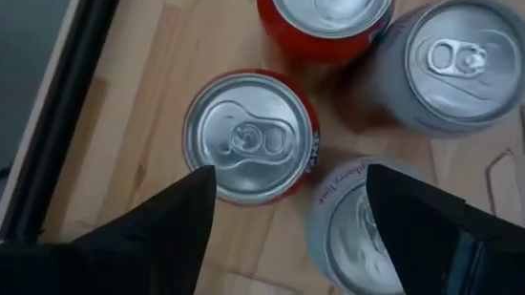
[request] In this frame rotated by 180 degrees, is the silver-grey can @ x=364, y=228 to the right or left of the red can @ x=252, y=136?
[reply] left
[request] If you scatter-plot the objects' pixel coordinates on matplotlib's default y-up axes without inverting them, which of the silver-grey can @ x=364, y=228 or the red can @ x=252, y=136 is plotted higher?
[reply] the silver-grey can
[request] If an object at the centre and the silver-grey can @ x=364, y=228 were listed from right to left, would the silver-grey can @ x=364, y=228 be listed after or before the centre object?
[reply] before
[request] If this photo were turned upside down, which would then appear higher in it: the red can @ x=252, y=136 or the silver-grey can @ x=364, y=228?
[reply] the silver-grey can
